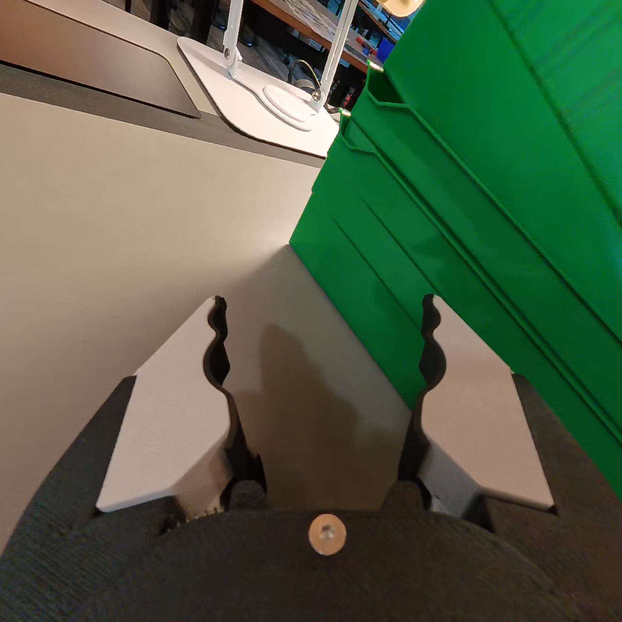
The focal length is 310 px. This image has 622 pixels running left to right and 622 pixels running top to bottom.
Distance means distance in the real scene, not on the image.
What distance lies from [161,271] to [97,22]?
28.4 centimetres

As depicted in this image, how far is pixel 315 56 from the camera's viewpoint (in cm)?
175.1

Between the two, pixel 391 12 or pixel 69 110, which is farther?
pixel 391 12

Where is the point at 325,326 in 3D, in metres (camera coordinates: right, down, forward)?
(0.012, 0.013, 0.224)

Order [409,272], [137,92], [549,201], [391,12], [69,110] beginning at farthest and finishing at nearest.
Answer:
[391,12] → [137,92] → [69,110] → [409,272] → [549,201]

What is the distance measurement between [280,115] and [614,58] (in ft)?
1.12

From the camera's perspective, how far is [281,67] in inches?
130.62

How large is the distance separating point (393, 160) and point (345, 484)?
0.18 m

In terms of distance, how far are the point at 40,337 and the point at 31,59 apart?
0.22 m

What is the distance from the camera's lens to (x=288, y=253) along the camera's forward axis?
0.820 ft

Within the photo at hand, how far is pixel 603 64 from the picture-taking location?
0.361ft

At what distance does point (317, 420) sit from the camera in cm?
17.4

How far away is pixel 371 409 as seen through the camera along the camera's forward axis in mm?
200

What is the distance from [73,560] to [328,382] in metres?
0.15

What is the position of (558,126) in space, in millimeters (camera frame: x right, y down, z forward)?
(99, -73, 121)

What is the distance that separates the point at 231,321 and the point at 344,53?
77.98 inches

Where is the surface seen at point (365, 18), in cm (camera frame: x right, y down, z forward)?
(76.0, -396.9, 439.8)

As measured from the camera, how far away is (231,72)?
1.233ft

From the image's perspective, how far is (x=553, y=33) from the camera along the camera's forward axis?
0.385 ft

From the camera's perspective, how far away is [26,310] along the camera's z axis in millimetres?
136

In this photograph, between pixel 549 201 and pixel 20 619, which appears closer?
pixel 20 619

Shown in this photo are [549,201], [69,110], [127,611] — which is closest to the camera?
[127,611]

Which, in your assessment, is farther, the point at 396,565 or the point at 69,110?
the point at 69,110
